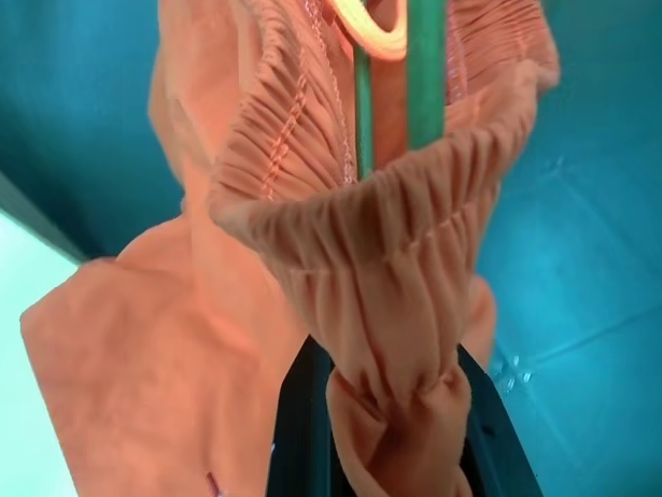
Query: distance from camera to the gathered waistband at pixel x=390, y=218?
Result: roughly 2.2 inches
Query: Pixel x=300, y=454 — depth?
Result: roughly 2.3 inches
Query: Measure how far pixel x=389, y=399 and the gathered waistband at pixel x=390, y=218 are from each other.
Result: roughly 1.1 inches
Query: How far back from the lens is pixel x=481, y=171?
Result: roughly 2.3 inches
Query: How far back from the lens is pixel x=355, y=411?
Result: roughly 2.4 inches
